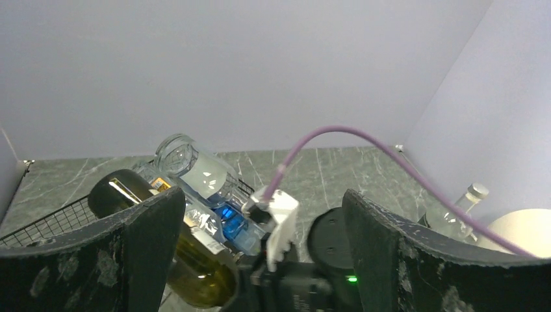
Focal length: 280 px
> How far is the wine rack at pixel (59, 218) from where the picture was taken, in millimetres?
589 millimetres.
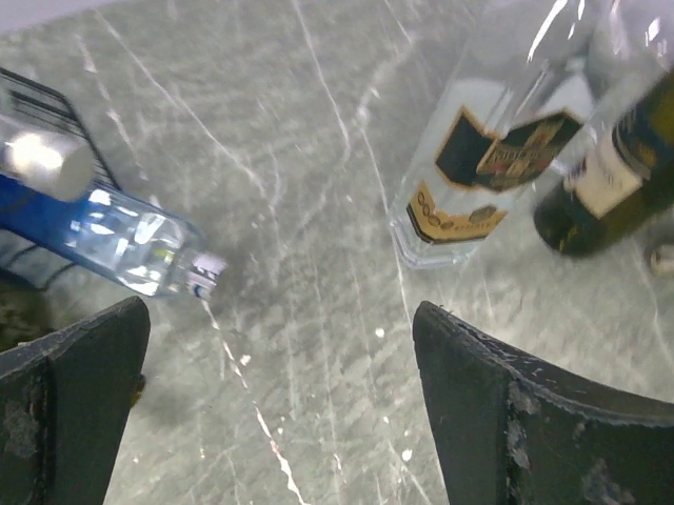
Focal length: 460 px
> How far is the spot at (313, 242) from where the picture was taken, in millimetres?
410 millimetres.
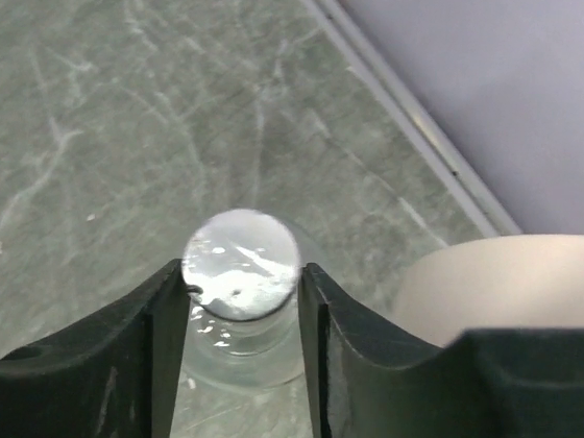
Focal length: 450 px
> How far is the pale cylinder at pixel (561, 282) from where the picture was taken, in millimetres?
155 millimetres.
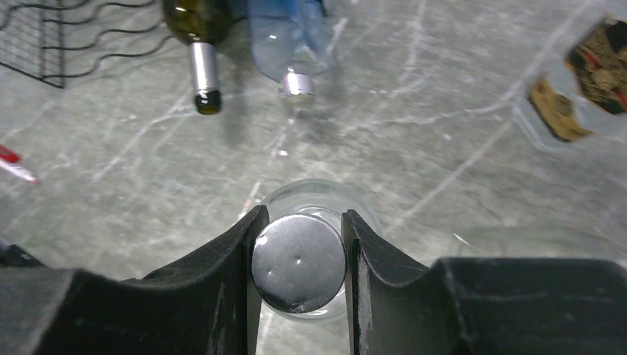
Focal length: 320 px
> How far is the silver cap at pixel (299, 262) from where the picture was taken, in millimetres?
108 millimetres.
